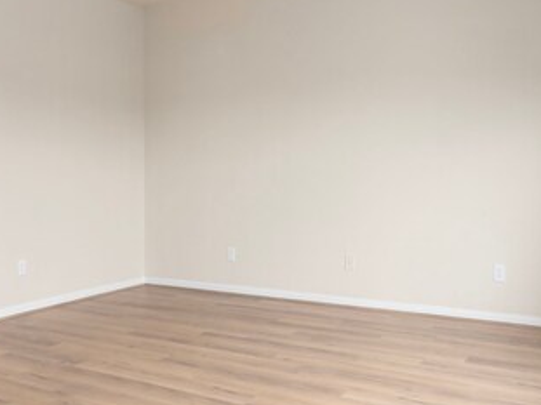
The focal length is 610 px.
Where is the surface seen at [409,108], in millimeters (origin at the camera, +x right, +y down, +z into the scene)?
(1063, -729, 4762)

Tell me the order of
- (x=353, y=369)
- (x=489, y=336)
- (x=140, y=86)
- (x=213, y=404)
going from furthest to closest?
1. (x=140, y=86)
2. (x=489, y=336)
3. (x=353, y=369)
4. (x=213, y=404)

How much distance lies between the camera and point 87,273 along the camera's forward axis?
535cm

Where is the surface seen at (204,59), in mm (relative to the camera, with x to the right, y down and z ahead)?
(-627, -1343, 5652)

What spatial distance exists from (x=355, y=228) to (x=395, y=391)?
203cm

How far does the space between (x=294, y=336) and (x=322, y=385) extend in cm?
95

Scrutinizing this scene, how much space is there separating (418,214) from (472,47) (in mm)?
1291

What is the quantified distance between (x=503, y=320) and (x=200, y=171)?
2842 mm

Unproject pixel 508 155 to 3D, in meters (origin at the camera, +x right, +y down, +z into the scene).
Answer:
(1.68, -0.34, 4.44)

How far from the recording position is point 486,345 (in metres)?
3.94

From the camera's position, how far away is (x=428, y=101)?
4691mm

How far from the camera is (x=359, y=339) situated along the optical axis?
13.3ft

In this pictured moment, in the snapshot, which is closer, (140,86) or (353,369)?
(353,369)

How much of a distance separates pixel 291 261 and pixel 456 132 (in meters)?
1.72

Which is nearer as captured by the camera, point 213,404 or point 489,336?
point 213,404

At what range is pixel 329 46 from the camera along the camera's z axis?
16.6 feet

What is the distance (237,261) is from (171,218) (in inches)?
32.8

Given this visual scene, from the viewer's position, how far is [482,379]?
3.30 meters

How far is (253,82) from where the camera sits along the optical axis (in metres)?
5.41

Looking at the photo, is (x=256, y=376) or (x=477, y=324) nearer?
(x=256, y=376)

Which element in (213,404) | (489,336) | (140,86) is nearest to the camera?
(213,404)

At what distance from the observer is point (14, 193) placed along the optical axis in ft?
15.2

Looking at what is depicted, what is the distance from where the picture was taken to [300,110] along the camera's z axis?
520cm
